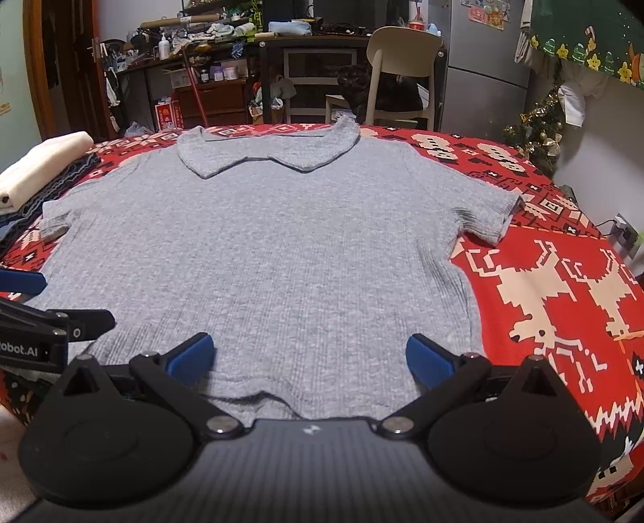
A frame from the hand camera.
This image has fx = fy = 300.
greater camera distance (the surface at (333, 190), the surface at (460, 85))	the surface at (460, 85)
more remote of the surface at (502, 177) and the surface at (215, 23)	the surface at (215, 23)
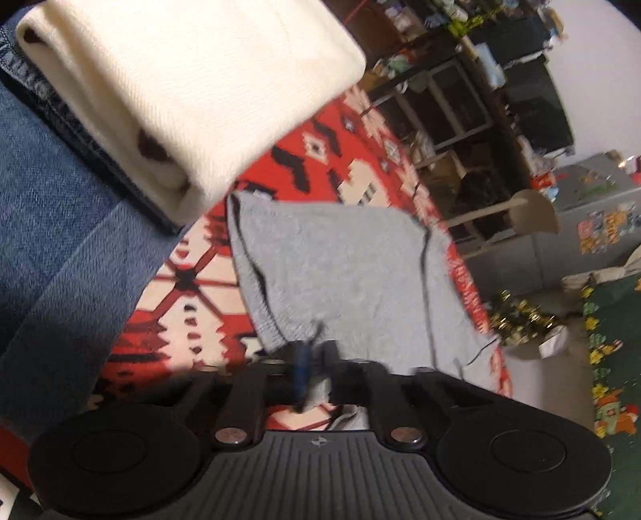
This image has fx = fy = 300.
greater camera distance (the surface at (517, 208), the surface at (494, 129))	the surface at (494, 129)
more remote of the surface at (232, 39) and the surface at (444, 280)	the surface at (444, 280)
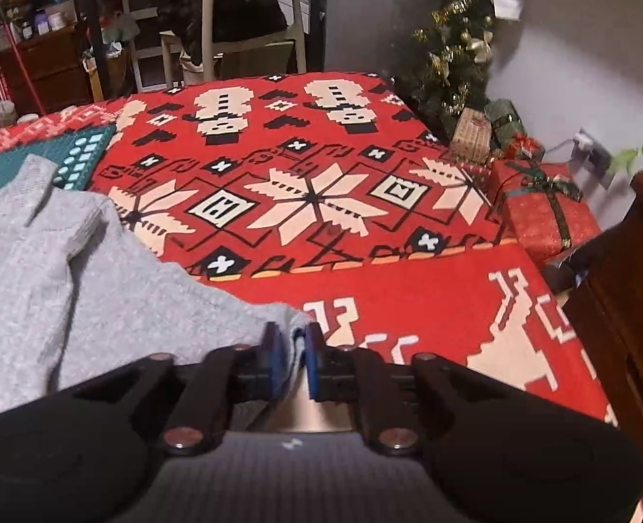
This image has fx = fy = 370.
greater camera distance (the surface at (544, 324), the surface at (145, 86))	the surface at (145, 86)
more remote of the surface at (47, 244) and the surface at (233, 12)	the surface at (233, 12)
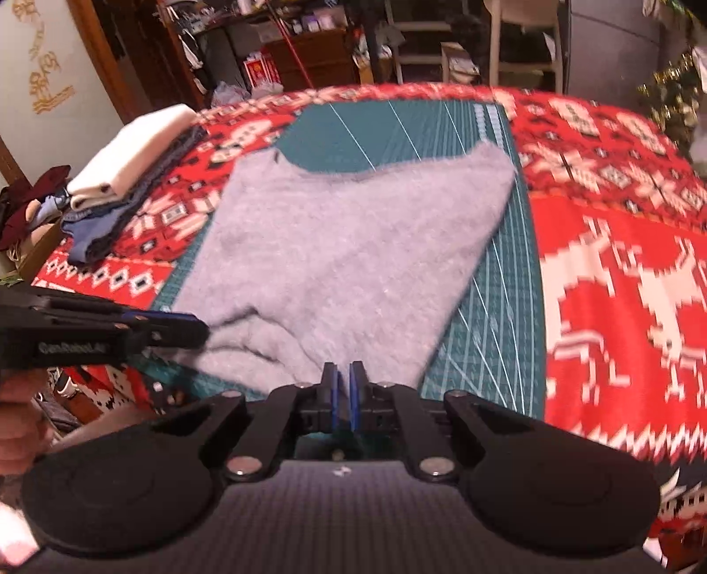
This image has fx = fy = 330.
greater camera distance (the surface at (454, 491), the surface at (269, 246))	the surface at (269, 246)
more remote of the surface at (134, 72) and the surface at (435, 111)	the surface at (134, 72)
